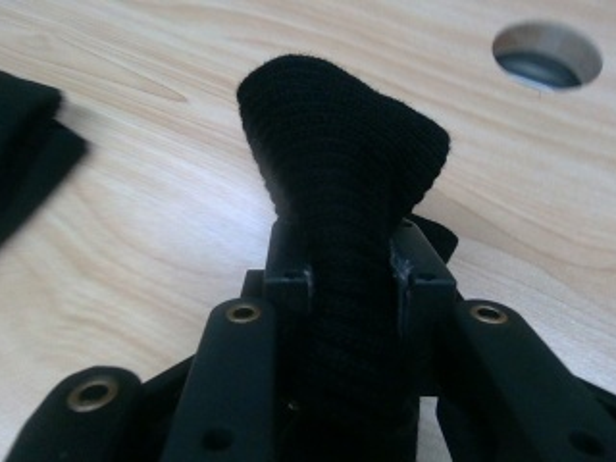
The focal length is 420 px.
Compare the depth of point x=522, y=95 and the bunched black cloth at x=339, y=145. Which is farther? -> point x=522, y=95
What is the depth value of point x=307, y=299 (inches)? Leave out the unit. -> 2.9
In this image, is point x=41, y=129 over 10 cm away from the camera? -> yes
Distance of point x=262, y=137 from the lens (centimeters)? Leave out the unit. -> 9.2
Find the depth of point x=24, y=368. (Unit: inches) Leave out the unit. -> 5.5
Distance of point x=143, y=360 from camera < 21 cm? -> yes
